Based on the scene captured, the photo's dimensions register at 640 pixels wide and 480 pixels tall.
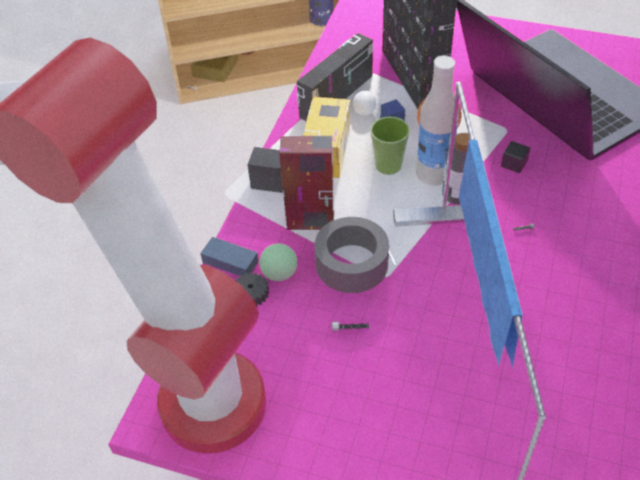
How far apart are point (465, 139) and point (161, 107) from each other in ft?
4.652

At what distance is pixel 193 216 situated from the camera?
2.200 m

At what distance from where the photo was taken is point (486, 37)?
1419mm

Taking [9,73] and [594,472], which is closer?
[594,472]

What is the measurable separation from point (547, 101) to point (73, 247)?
4.233 ft

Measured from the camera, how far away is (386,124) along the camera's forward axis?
1391 mm

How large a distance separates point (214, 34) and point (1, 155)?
1.748m

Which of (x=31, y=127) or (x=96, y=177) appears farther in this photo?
(x=96, y=177)

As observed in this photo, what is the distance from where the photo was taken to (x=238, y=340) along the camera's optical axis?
3.234 feet

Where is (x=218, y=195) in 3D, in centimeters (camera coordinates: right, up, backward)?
(-27.4, 12.0, -224.7)

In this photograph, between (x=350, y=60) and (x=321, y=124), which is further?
(x=350, y=60)

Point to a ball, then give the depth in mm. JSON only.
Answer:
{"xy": [364, 103], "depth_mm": 1479}

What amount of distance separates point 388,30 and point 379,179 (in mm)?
330

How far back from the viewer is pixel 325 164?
4.007 ft

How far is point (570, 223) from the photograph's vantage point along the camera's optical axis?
132.6cm

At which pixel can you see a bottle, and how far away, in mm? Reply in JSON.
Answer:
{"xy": [436, 124], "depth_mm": 1288}

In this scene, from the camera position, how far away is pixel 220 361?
0.963m

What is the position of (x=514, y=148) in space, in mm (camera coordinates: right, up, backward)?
(326, 153, -1391)

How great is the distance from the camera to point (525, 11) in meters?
2.745
